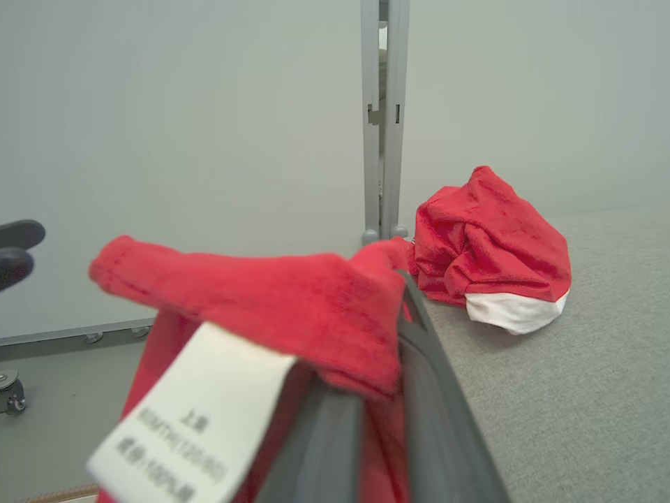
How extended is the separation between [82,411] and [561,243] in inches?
33.71

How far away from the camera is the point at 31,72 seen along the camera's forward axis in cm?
54.5

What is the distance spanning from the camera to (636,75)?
0.674 metres

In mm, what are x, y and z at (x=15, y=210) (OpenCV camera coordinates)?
(-568, -73, 645)

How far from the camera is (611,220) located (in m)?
0.456

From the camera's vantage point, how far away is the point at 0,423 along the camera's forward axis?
2.210 feet

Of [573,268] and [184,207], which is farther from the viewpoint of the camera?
[184,207]

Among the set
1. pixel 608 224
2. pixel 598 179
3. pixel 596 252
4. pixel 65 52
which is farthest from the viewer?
pixel 598 179

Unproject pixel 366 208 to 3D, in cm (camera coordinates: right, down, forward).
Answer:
(6.8, -9.3, 74.5)

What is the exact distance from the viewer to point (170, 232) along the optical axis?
70.9cm

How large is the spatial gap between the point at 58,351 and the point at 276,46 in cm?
82.8

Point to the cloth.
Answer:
(260, 294)

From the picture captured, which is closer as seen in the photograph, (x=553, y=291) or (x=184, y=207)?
(x=553, y=291)

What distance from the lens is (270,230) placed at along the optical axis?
0.737 metres

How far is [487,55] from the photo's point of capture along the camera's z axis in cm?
62.6

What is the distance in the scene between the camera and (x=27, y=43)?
526 millimetres

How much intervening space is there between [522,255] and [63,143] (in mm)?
720

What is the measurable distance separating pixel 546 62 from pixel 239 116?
610 millimetres
